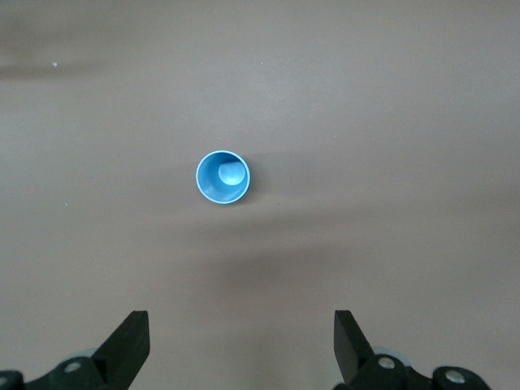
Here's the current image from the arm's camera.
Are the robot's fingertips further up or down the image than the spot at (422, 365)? Up.
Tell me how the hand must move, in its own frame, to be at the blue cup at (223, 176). 0.061 m left, 0.066 m up and 0.408 m forward.
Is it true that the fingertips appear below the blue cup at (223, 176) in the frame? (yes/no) Yes.
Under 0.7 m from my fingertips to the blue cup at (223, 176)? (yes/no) Yes.
